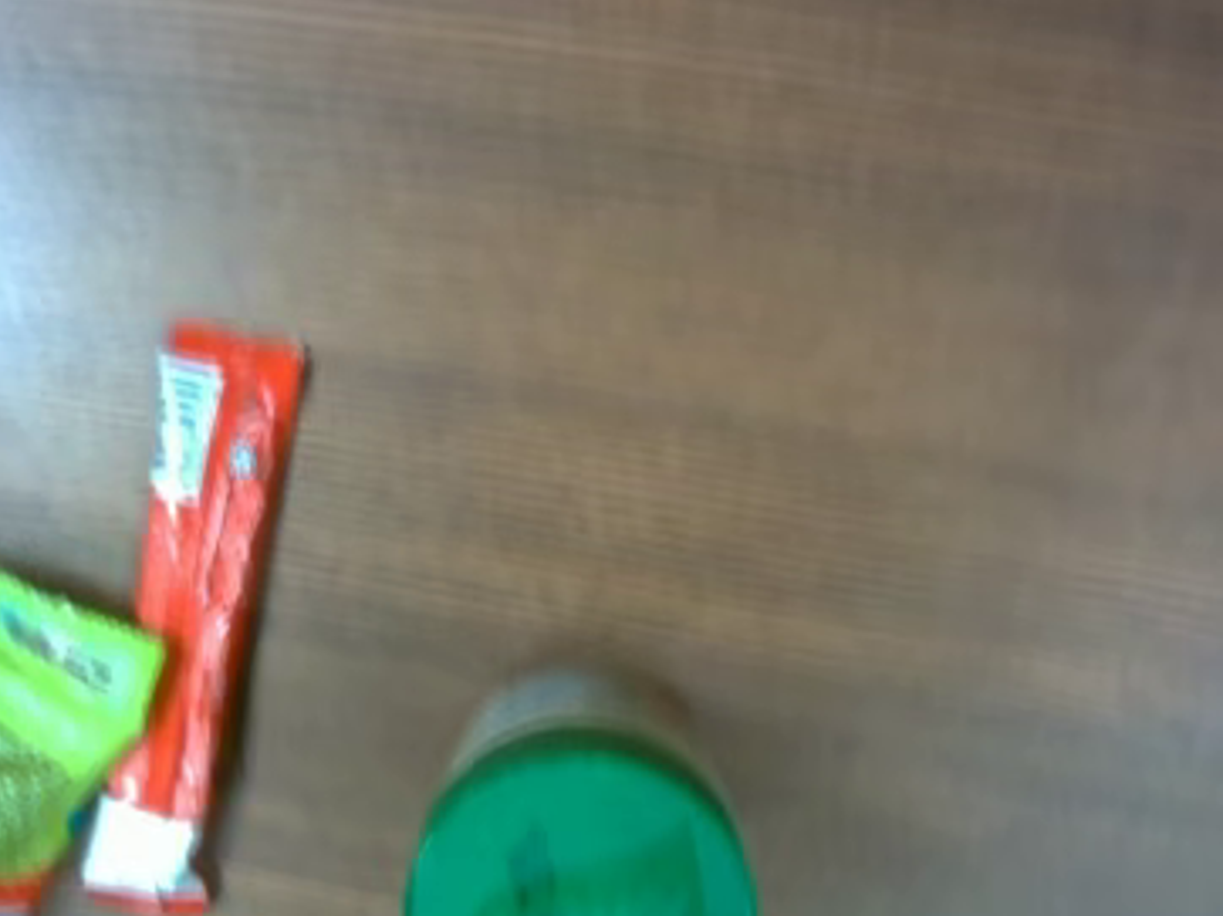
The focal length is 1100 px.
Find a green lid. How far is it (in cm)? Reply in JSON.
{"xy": [582, 904], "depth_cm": 19.9}
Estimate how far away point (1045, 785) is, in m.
0.271
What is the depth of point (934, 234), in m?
0.258
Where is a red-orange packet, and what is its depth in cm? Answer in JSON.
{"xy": [228, 376], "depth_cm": 27.4}
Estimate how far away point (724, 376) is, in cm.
26.7
